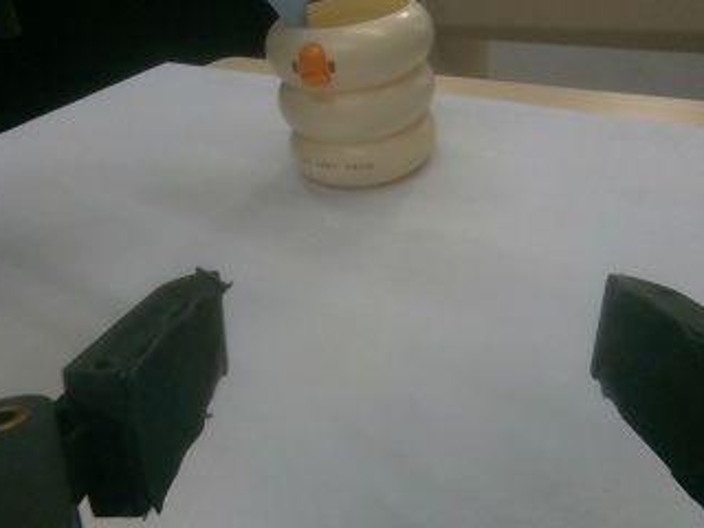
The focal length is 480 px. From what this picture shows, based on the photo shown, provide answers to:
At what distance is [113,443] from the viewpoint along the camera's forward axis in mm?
64

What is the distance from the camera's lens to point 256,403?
0.200 m

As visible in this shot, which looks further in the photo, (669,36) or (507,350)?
(669,36)

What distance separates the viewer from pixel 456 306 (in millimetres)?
227

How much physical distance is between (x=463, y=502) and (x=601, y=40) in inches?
67.19

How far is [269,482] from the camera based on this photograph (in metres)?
0.173

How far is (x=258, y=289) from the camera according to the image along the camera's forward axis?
254mm

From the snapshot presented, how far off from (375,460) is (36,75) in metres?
0.772

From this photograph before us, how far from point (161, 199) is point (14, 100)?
51.6 cm

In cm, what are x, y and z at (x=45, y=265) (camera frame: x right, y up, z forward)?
(-19.0, -0.1, 29.8)

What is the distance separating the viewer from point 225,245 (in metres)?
0.289

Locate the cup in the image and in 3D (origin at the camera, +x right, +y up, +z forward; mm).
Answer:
[361,100], at (6, 96, 279)

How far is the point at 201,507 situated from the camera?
16.9cm

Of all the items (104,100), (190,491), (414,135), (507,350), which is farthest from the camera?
(104,100)

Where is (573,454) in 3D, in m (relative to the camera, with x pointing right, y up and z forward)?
(0.078, -0.067, 0.165)

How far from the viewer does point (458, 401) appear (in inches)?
7.39

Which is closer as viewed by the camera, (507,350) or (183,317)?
(183,317)

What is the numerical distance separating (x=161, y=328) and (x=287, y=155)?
0.313m
